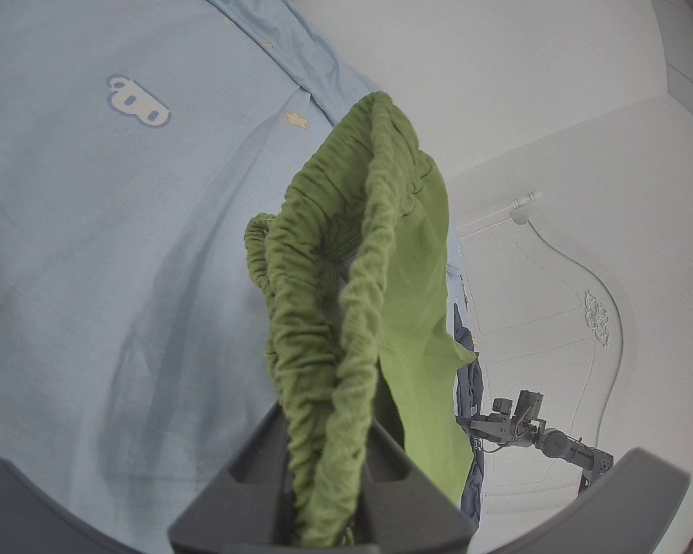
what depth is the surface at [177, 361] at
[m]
0.081 m
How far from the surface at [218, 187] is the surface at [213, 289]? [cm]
6.7 cm
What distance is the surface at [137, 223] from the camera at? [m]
0.079 m
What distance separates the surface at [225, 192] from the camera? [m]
0.129 m
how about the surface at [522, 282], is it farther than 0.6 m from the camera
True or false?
True
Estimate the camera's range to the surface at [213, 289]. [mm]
108 mm
